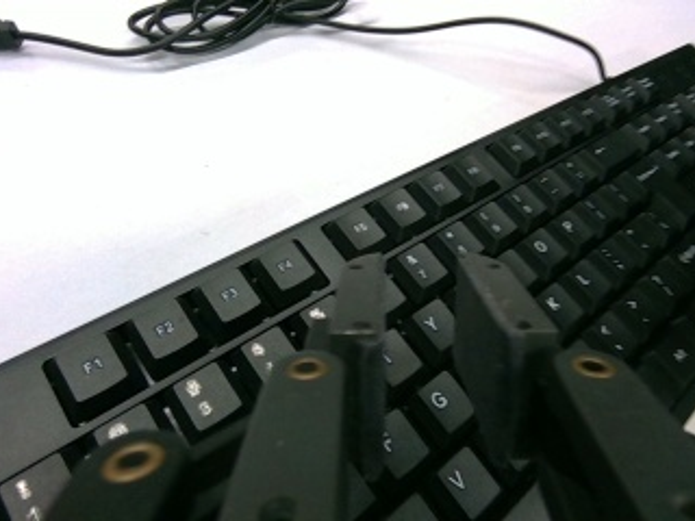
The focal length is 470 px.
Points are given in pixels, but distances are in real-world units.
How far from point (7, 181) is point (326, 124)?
123 millimetres

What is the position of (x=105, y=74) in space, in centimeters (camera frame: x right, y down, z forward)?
(-10.4, -8.0, 21.0)

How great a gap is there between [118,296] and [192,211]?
4.0 centimetres

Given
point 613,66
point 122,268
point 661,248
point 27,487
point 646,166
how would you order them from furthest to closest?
point 613,66 → point 646,166 → point 661,248 → point 122,268 → point 27,487

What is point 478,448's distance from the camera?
12.9 cm

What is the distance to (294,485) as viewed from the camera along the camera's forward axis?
0.163 ft

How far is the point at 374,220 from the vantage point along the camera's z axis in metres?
0.165

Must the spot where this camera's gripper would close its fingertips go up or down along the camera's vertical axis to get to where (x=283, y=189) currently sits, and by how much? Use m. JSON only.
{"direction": "up", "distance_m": 0.036}

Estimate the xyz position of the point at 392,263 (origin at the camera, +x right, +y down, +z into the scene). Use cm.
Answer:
(1.5, 0.1, 15.5)

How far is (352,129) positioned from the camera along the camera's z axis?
0.218 meters

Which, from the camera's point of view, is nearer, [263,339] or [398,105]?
[263,339]

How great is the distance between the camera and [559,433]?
0.217ft

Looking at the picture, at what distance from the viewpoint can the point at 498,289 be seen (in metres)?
0.088

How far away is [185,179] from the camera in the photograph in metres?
0.186

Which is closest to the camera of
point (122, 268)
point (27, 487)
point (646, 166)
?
point (27, 487)

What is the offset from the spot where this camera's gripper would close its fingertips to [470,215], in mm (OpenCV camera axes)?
(27, -24, 58)

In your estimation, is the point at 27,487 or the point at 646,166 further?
the point at 646,166

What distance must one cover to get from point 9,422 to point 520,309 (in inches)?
4.62

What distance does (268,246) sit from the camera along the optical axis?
150 mm

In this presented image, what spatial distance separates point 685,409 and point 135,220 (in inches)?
7.87

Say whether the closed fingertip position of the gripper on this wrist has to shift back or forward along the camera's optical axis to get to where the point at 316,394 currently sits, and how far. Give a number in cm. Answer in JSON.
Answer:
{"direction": "back", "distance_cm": 4.8}

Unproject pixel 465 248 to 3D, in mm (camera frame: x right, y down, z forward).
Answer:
(41, -4, 162)

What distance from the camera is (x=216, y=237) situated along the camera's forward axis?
17.4 cm

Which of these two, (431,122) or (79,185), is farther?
(431,122)

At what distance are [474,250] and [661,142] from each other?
5.50 inches

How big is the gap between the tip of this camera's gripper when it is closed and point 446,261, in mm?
51

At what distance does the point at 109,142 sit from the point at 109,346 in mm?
100
